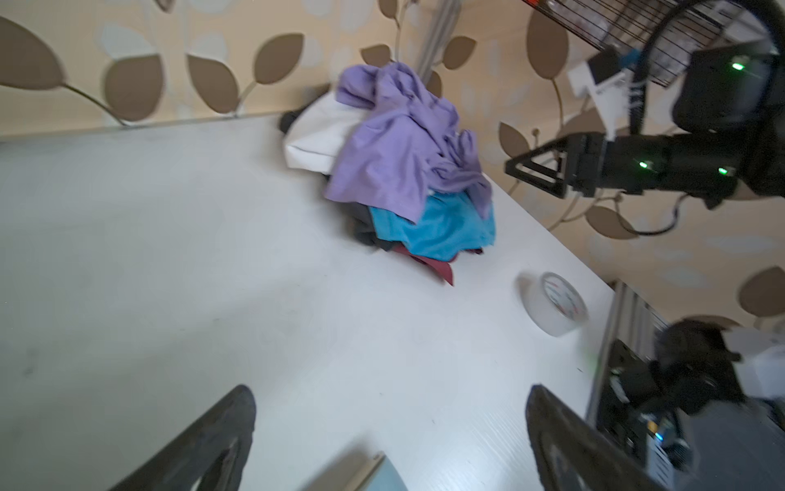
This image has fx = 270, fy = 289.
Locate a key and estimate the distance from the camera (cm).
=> The camera can't see the key from here.
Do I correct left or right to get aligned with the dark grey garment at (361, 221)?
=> The dark grey garment at (361, 221)? left.
